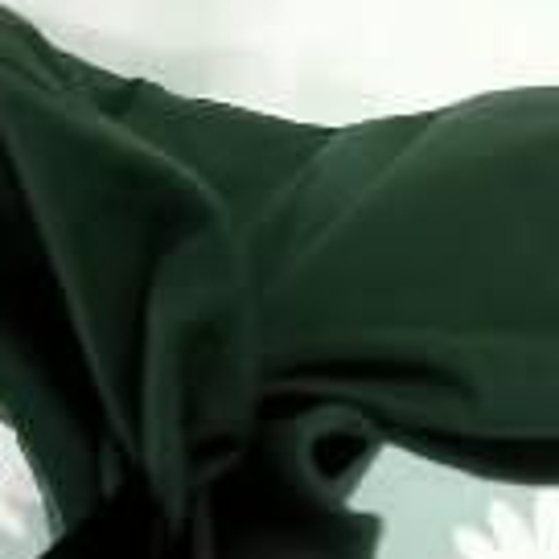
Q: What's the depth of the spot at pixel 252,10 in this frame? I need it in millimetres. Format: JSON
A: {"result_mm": 425}
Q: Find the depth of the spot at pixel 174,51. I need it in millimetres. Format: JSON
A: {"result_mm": 437}
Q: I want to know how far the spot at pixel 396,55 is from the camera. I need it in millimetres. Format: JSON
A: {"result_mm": 415}
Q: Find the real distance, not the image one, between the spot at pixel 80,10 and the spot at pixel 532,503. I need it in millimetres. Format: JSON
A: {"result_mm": 307}
